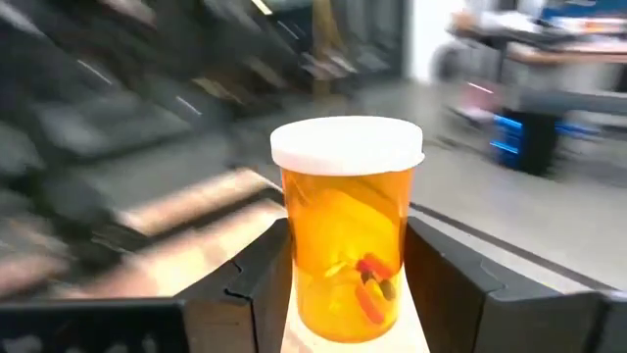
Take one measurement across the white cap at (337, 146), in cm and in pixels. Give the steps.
Real size ~ 4.2 cm
Endpoints: (271, 146), (421, 146)
Size in the image = 421 - 271 = 150 px
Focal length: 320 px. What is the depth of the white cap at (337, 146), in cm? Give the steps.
Depth = focal length * real size / size in the image = 320 * 4.2 / 150 = 9.0 cm
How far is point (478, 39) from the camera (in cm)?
301.9
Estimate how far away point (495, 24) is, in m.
2.949
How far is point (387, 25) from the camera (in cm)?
455.0
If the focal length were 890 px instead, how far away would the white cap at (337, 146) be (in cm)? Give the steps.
Depth = focal length * real size / size in the image = 890 * 4.2 / 150 = 24.9 cm
